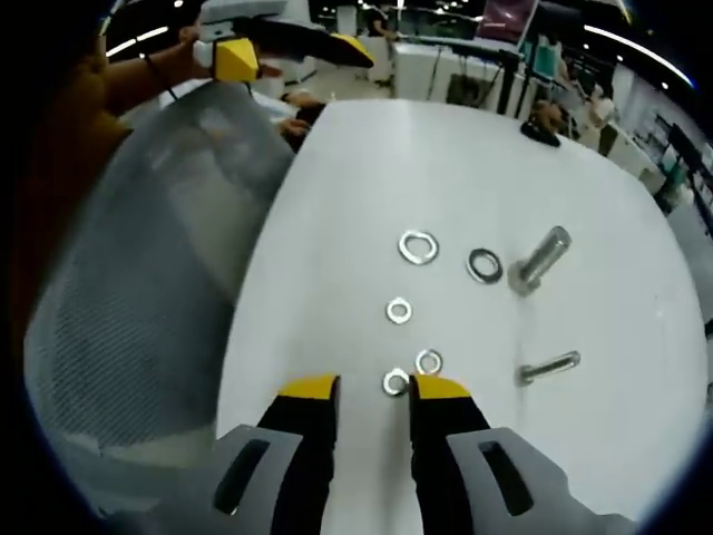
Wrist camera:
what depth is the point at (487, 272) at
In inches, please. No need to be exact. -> 7 inches.
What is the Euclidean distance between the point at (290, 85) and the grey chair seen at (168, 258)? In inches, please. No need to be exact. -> 177 inches.
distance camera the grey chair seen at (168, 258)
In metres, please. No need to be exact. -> 0.15 metres.
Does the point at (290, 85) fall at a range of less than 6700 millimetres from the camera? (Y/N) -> Y.
